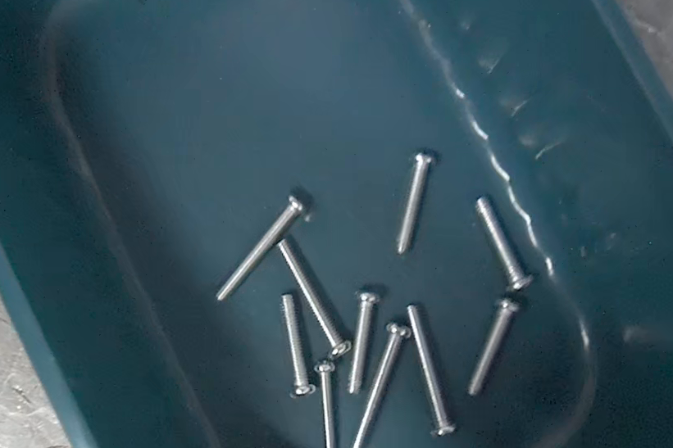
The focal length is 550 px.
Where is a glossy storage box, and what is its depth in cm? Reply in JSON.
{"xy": [134, 98], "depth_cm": 20.4}
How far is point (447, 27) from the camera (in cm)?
19.6
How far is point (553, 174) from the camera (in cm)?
18.4
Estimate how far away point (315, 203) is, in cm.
20.2
